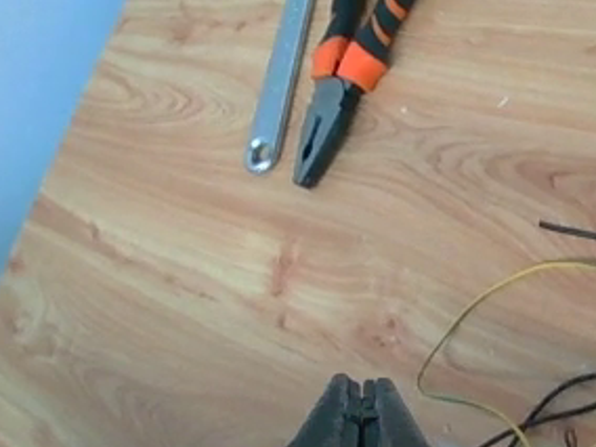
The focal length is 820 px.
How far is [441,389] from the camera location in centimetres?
38.7

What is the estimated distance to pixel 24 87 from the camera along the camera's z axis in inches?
29.09

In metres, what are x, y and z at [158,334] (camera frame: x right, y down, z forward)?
(-0.092, 0.074, 0.546)

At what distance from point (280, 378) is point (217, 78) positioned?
245 millimetres

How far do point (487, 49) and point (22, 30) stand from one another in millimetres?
445

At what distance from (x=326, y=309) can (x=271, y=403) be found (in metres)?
0.062

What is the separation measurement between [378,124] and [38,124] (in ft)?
1.274

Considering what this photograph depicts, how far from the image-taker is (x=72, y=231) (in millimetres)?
665

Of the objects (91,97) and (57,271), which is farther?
(91,97)

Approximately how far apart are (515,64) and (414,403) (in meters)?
0.185

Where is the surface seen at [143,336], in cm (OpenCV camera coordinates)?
(-10.3, 7.7, 55.6)

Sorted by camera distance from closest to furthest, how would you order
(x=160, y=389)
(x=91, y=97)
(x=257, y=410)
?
1. (x=257, y=410)
2. (x=160, y=389)
3. (x=91, y=97)

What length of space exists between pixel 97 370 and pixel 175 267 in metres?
0.094

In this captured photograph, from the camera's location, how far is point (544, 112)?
406 millimetres

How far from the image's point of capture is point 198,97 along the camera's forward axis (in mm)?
613

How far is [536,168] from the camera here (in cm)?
39.7

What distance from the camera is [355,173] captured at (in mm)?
478

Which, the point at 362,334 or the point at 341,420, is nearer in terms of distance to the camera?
the point at 341,420

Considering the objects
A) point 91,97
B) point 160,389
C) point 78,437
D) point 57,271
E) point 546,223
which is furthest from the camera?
point 91,97

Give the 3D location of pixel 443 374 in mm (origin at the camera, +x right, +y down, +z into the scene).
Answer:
(71, 73, 389)

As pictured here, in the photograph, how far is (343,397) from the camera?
130mm

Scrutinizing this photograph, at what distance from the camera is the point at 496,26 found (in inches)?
17.63

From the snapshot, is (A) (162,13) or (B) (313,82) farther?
(A) (162,13)
